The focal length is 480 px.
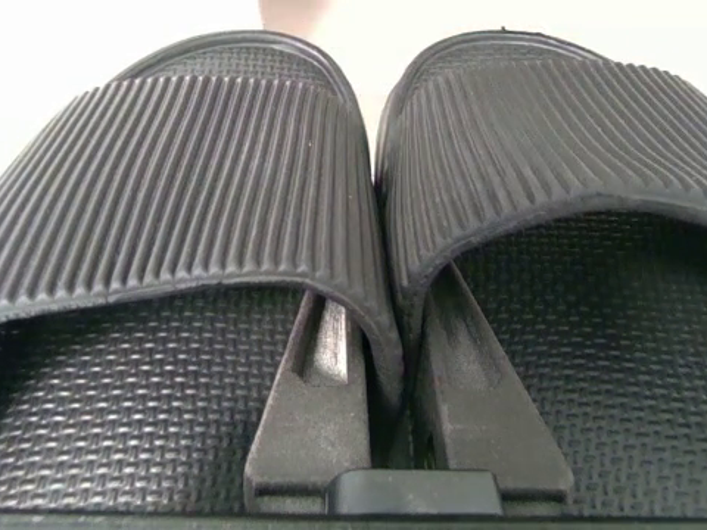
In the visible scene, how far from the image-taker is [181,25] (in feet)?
0.949

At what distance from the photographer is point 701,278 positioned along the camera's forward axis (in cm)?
11.2

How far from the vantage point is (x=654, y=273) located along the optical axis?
113 mm

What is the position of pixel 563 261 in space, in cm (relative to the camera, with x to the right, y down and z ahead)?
(4.9, -0.1, 11.4)

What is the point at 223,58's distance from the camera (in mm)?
132

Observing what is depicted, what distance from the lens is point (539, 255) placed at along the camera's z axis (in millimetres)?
113

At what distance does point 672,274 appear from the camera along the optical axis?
112mm

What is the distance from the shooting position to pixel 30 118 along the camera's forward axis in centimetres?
35.4

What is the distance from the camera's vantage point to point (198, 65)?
129 mm

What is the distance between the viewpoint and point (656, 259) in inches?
4.49
